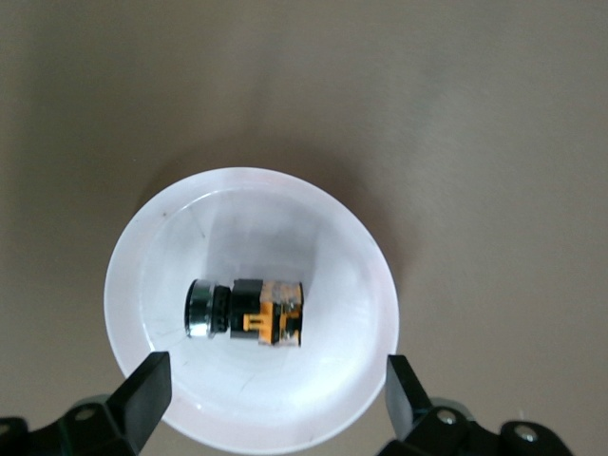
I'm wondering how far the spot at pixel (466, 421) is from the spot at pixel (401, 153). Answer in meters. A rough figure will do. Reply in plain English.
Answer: The straight-line distance between the spot at pixel (401, 153) and the spot at pixel (466, 421) is 0.15 m.
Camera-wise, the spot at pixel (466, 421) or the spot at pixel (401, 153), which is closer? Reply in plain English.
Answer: From the camera's viewpoint, the closer of the spot at pixel (466, 421) and the spot at pixel (401, 153) is the spot at pixel (466, 421).
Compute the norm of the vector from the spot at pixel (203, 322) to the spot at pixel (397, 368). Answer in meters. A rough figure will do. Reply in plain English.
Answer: The distance separating the spot at pixel (203, 322) and the spot at pixel (397, 368) is roughly 0.12 m.
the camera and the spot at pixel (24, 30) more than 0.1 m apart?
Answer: yes
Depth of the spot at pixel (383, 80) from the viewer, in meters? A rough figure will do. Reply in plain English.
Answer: The estimated depth of the spot at pixel (383, 80) from the camera is 0.21 m.
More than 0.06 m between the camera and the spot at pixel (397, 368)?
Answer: yes
